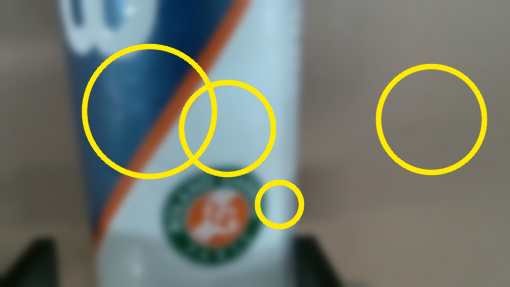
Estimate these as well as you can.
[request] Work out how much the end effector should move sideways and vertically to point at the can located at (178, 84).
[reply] right by 0.5 cm / up by 7.0 cm
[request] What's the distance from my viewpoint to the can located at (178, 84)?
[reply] approximately 9.5 cm
